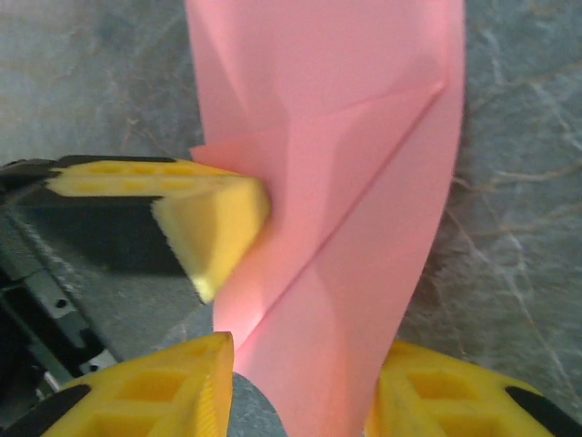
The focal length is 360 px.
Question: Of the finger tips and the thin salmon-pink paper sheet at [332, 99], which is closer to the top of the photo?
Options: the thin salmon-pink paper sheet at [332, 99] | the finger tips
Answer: the thin salmon-pink paper sheet at [332, 99]

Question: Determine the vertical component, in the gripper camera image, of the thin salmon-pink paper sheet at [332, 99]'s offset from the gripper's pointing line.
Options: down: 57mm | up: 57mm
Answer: up: 57mm

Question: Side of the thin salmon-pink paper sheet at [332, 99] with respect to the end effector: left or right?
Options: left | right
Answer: right

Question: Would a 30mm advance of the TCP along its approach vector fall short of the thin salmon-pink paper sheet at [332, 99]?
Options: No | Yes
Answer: Yes

